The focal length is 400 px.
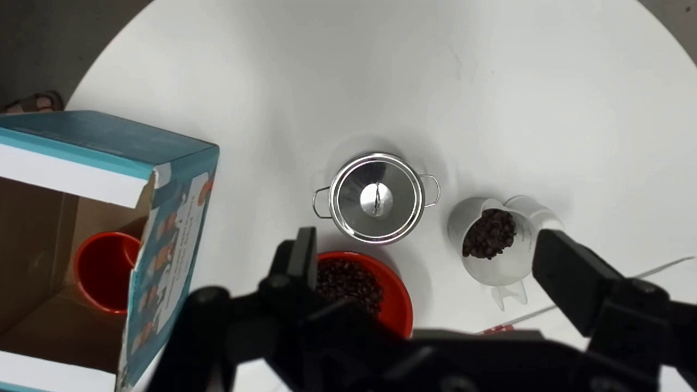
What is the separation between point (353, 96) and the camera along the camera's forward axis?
0.46 metres

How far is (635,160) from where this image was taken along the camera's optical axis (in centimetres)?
47.6

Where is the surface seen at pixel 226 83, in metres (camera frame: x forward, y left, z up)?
(0.449, 0.138, 0.129)

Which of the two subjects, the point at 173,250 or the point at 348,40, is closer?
the point at 173,250

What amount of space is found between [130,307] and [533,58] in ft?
1.57

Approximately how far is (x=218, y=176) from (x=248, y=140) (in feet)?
0.18

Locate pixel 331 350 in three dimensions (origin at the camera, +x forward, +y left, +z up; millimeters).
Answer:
(90, 4, -35)

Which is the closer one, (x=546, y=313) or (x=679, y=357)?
(x=679, y=357)

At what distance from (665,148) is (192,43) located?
1.830 ft

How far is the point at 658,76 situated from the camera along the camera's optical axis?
17.92 inches

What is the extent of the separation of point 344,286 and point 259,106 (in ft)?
0.77

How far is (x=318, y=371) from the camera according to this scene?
9.7cm

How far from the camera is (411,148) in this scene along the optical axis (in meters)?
0.47

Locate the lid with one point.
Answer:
[354, 203]

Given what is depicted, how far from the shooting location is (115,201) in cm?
31.9

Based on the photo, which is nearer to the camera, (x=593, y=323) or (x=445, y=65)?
(x=593, y=323)

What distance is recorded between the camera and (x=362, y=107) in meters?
0.46

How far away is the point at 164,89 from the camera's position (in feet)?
1.47
